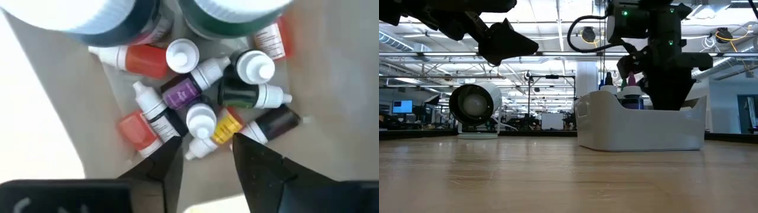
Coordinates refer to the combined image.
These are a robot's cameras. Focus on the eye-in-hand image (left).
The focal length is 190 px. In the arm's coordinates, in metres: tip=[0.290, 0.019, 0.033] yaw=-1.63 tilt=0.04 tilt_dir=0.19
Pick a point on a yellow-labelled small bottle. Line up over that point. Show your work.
Yellow-labelled small bottle: pixel (224, 128)
Where the gripper would land: (209, 140)
Offset right in the picture ~ 0.011 m
Offset up in the picture ~ -0.001 m
Picture right, in the arm's axes = (cos(yaw), sin(yaw)) = (cos(-1.63), sin(-1.63)) = (-0.059, -0.998)
Picture up, in the arm's axes = (-sin(yaw), cos(yaw)) = (0.998, -0.059)
Move = offset right * picture right + offset up * picture up = 0.011 * (-0.059, -0.998) + (-0.001) * (0.998, -0.059) = (-0.002, -0.011) m
New position = tip + move = (0.290, 0.019) + (-0.002, -0.011) = (0.288, 0.008) m
Length of the move = sqrt((-0.002)**2 + (-0.011)**2) = 0.011 m
Lined up to begin with (within 0.02 m)? 0.011 < 0.02, so yes
